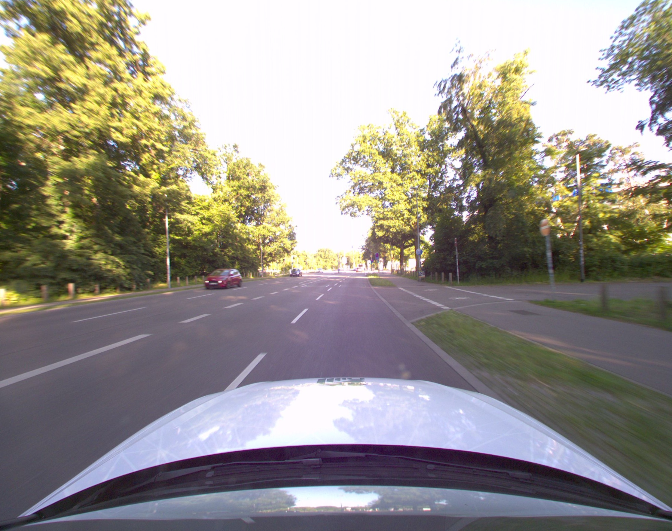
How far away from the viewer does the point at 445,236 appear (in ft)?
76.1

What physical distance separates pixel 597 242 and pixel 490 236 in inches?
290

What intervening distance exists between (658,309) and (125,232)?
3007 cm

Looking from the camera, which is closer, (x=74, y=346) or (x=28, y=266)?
(x=74, y=346)

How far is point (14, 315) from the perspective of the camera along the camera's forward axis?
10.1 metres

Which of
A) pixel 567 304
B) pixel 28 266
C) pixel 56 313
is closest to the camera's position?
pixel 567 304

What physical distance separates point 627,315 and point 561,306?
6.34 ft

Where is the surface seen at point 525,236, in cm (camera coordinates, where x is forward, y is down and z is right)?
(1877, -185, 1223)

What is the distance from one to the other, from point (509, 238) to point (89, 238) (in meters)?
28.8

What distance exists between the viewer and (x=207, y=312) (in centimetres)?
1015

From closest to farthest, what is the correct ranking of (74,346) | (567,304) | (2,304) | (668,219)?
(74,346) → (567,304) → (2,304) → (668,219)

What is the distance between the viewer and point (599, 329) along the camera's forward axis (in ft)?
20.8

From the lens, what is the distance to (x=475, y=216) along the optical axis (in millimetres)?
20660

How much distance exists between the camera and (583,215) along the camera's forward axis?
72.6ft

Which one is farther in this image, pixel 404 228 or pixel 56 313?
pixel 404 228

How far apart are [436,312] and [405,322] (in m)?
1.38

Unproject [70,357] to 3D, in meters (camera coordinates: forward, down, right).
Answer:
(5.04, 1.57, -4.58)

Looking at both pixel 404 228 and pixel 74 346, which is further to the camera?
pixel 404 228

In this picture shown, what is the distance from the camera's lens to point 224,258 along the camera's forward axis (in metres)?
40.8

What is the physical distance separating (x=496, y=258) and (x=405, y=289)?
7317mm

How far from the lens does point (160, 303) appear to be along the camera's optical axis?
12926mm

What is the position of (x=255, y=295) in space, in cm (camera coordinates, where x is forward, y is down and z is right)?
(1645, 165, -453)

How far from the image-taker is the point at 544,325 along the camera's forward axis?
705cm
